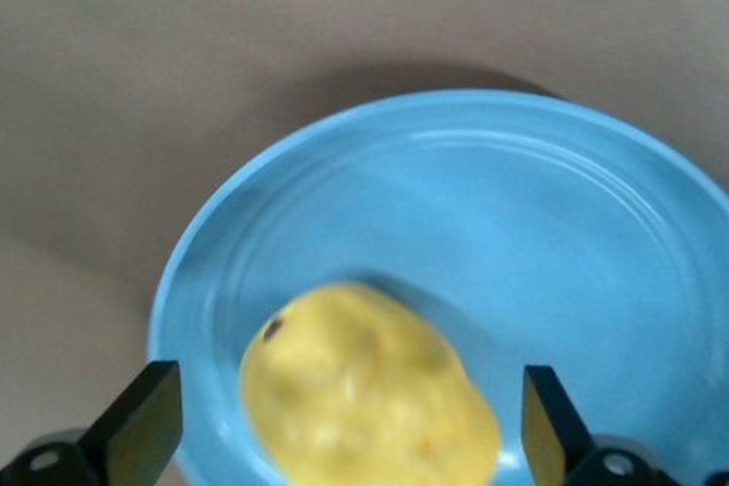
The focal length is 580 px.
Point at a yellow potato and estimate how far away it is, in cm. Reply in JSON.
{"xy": [366, 410], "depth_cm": 15.3}
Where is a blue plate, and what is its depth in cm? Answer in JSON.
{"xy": [539, 228], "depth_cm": 18.6}
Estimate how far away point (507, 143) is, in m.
0.17
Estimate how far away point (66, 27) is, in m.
0.18
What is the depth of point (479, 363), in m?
0.20
